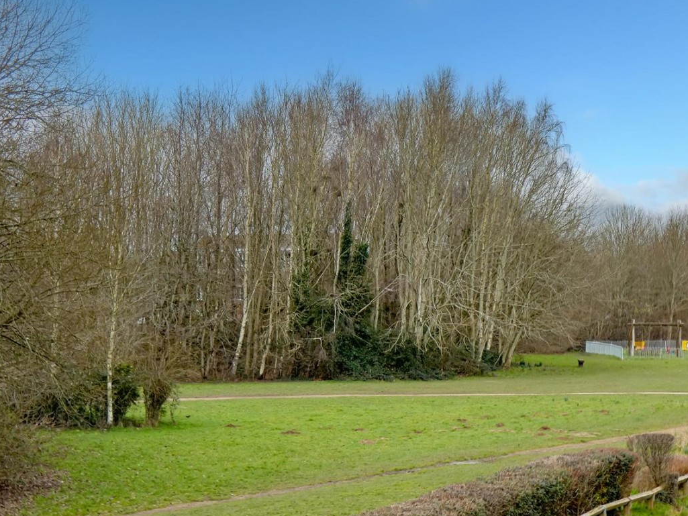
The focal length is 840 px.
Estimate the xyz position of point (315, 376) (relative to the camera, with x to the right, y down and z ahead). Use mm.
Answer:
(-2005, 8195, 58023)

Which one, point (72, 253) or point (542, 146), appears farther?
point (542, 146)

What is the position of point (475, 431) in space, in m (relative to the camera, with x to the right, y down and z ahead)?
(4.92, 6.49, 31.50)

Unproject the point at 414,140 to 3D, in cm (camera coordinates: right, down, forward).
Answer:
(499, -833, 5988)

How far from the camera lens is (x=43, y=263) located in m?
16.9

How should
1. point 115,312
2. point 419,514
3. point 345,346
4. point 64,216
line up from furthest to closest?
point 345,346 → point 115,312 → point 64,216 → point 419,514

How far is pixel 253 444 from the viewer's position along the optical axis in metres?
27.3

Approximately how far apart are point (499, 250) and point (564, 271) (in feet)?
16.5

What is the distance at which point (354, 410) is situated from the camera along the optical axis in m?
37.8

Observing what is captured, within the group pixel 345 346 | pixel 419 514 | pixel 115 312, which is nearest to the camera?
pixel 419 514

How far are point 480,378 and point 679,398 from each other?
18.8 m

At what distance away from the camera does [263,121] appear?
2368 inches

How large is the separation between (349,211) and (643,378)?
23.1 meters

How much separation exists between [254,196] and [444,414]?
26340mm

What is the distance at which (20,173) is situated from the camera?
17240 mm

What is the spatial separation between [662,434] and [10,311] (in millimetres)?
15461

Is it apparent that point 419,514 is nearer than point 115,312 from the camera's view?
Yes

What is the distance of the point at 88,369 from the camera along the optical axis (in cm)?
2301

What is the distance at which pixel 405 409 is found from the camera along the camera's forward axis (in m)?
38.6

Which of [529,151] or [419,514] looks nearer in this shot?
[419,514]

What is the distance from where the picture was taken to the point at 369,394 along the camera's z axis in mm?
46577

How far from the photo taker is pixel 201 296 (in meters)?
58.6

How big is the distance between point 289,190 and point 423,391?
17.7 m
